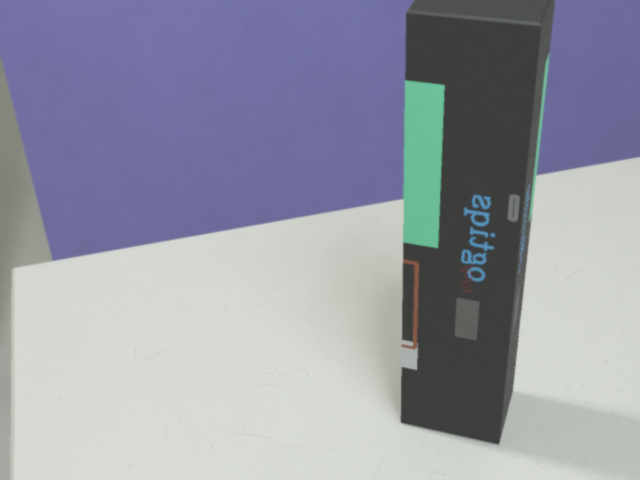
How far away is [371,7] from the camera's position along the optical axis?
2.655ft

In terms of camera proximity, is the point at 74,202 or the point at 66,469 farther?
the point at 74,202

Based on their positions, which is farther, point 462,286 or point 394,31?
point 394,31

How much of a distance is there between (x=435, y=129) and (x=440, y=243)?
4.8 cm

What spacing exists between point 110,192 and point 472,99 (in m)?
0.576

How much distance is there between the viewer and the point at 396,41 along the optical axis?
32.79 inches

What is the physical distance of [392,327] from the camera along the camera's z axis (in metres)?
0.474

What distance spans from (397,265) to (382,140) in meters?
0.388

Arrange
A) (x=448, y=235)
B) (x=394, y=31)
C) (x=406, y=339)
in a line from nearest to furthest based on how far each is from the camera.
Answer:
(x=448, y=235) < (x=406, y=339) < (x=394, y=31)

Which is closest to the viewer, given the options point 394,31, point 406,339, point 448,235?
point 448,235

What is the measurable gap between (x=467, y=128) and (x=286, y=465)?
0.546 feet

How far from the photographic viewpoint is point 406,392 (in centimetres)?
41.0

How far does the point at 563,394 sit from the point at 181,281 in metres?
0.203

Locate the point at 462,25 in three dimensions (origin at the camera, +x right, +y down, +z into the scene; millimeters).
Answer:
(45, -68, 307)

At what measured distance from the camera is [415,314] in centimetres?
38.3

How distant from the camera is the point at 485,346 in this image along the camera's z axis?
0.381m

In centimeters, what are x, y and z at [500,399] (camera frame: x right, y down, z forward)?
(7.3, 6.5, 39.5)

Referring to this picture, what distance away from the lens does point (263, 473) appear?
1.324 feet

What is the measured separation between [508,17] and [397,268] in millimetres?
226

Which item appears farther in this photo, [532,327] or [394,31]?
[394,31]

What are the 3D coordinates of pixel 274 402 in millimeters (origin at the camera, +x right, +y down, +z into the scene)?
(-20, 73, 436)

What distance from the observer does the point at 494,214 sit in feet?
1.129

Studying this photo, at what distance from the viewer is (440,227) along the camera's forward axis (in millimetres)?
355
